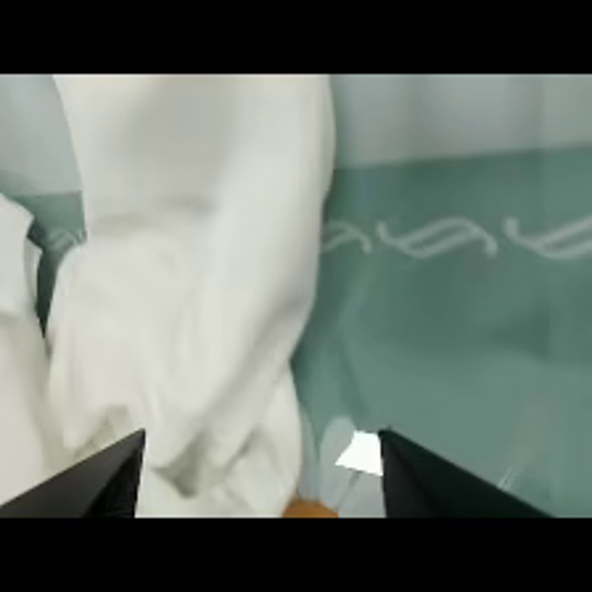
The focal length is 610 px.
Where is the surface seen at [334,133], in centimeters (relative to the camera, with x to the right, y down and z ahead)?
(2.1, -5.4, 16.7)

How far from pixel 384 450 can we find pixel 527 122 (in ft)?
0.332

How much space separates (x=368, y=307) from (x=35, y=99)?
16.1cm

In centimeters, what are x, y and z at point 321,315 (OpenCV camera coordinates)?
(2.1, -0.4, 19.5)

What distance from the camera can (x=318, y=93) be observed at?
0.526ft

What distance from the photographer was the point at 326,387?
0.675 ft

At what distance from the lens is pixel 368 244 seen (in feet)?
0.571

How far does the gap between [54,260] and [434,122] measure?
0.639 feet

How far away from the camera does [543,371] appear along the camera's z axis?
156 mm

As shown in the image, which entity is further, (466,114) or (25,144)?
(25,144)

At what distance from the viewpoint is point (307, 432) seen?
0.723 feet

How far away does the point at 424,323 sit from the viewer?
6.80 inches

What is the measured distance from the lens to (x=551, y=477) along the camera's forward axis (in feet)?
0.548

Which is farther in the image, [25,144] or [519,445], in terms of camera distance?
[25,144]

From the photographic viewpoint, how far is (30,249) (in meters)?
0.291

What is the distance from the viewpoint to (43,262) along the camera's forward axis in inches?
11.48

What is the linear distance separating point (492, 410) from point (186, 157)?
0.399 feet

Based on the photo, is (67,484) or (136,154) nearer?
(67,484)

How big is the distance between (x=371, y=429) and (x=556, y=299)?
0.076 meters

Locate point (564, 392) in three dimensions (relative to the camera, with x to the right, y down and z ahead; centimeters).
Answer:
(7.8, 1.6, 15.5)

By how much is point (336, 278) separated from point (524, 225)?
5.7 cm
